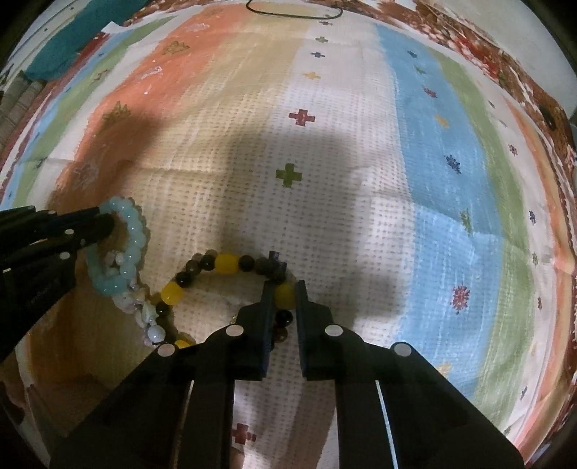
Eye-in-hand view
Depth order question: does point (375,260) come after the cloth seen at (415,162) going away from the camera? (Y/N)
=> N
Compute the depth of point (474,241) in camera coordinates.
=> approx. 13.1cm
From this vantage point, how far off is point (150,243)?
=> approx. 12.4cm
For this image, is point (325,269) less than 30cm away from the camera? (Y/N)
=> Y
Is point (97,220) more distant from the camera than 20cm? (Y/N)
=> N
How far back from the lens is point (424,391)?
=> approx. 4.5cm
